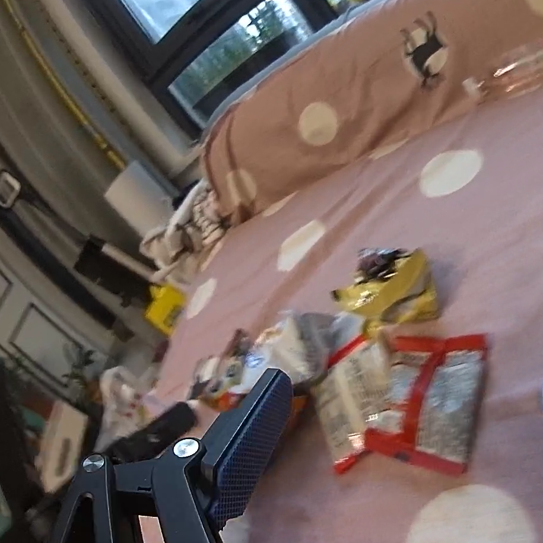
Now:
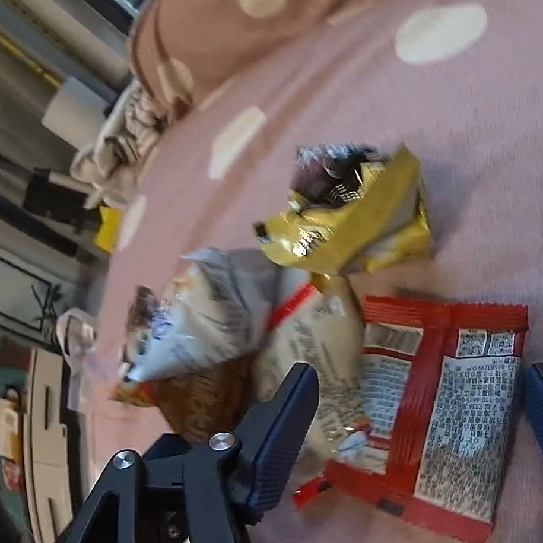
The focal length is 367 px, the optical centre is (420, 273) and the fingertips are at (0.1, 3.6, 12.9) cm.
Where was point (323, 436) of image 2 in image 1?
[363, 419]
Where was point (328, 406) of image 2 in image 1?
[367, 402]
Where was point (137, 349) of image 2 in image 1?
[229, 373]
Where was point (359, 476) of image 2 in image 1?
[385, 438]
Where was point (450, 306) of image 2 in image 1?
[445, 340]
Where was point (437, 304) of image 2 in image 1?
[437, 340]
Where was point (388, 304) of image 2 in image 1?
[408, 340]
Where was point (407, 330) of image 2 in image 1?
[418, 354]
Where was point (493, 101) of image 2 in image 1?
[480, 222]
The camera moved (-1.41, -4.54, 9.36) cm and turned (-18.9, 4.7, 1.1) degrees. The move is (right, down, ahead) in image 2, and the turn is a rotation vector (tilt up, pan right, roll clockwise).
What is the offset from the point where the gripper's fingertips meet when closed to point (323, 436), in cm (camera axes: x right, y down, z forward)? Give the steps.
Same point in image 1: (363, 419)
Lens distortion: noticeable, but triangulation still works here
Without the rotation = (363, 419) rotated by (18.9, -4.7, -1.1) degrees = (338, 293)
Shift in y = 293 - 436 = -143 px
Pixels from centre = 293 - 273 = 20 px
Depth = (focal length × move down - pixels from centre × move ahead) / shift = (367 × (-4.54) - 20 × 9.36) / (-143) = (-1666.18 - 187.2) / (-143) = -1853.38 / (-143) = 13.0 cm
Right of the camera ≈ -3.8 cm
Down from the camera ≈ 6.4 cm
From the fingertips = (right, down, depth) - fingertips = (-3.8, 6.4, 13.0) - (0.1, 3.6, 12.9) = (-3.9, 2.8, 0.1) cm
Between the fingers? no
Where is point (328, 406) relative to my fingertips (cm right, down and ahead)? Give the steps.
Same point in image 1: (367, 402)
Lens distortion: noticeable, but triangulation still works here
Without the rotation = (367, 402) rotated by (18.9, -4.7, -1.1) degrees = (341, 278)
Shift in y = 278 - 406 = -128 px
Pixels from centre = 278 - 273 = 5 px
Depth = (focal length × move down - pixels from centre × move ahead) / shift = (367 × (-4.54) - 5 × 9.36) / (-128) = (-1666.18 - 46.8) / (-128) = -1712.98 / (-128) = 13.4 cm
Right of the camera ≈ -3.6 cm
Down from the camera ≈ 5.2 cm
From the fingertips = (right, down, depth) - fingertips = (-3.6, 5.2, 13.4) - (0.1, 3.6, 12.9) = (-3.7, 1.6, 0.5) cm
Between the fingers? maybe
